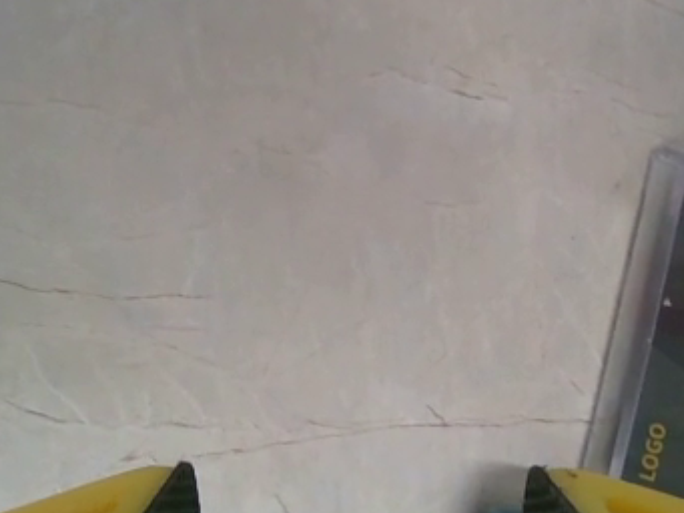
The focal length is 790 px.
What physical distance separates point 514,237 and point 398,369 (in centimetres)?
4.6

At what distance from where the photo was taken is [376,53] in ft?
0.573

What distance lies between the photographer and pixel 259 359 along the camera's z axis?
16.9 centimetres

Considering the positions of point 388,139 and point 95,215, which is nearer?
point 95,215

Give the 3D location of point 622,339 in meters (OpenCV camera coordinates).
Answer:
(0.080, 0.023, 0.223)

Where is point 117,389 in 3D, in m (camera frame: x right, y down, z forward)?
(-0.043, 0.026, 0.154)

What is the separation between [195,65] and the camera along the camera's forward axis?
0.155 metres

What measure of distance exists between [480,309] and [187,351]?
0.246ft

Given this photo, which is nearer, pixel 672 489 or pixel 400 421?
pixel 400 421

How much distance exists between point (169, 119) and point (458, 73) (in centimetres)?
7.2

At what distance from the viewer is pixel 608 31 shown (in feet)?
0.686

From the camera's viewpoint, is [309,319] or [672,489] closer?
[309,319]

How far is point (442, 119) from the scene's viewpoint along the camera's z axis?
185 millimetres

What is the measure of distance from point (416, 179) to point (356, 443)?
62mm

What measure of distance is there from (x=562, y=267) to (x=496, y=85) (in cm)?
5.2

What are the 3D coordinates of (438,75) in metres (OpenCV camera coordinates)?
(0.023, -0.043, 0.183)

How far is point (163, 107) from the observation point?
0.153m

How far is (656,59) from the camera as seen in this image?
21.9cm

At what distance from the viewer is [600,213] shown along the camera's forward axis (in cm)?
21.4

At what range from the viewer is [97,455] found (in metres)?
0.154

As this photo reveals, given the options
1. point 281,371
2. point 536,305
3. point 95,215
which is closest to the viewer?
point 95,215

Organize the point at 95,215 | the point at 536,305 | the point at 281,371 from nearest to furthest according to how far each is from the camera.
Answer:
the point at 95,215 < the point at 281,371 < the point at 536,305

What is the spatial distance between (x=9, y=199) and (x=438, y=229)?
0.095m
